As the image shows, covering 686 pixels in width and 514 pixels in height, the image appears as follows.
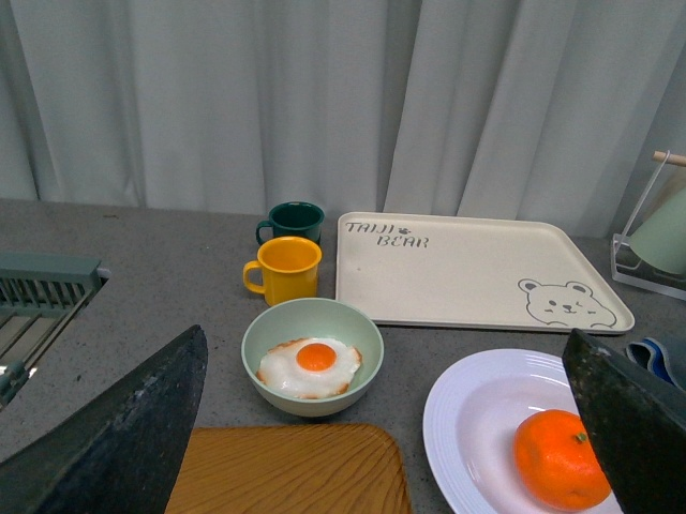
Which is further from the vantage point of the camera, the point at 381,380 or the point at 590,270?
the point at 590,270

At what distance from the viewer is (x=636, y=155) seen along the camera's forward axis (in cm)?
65.1

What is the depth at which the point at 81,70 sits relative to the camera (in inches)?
23.92

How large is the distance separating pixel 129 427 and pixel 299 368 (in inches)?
14.11

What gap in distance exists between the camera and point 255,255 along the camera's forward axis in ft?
2.073

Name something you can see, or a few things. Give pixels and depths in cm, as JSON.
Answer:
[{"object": "pale curtain", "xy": [323, 96], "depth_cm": 62.5}]

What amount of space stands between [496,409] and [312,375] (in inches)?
7.18

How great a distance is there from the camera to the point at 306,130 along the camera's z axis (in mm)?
657

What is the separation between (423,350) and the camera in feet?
1.602

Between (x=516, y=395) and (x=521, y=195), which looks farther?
(x=521, y=195)

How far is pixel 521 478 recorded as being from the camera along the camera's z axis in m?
0.345

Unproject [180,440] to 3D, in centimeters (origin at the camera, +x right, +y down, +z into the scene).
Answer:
(-3.3, 3.6, 8.7)

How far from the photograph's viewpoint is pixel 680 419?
0.069 m

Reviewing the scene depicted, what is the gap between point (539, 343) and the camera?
0.511m

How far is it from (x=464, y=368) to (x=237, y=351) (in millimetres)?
241

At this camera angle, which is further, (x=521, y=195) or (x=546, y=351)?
(x=521, y=195)

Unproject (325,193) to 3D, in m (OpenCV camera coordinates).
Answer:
(-0.028, -0.117, 0.714)

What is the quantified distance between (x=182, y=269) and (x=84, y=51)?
338mm
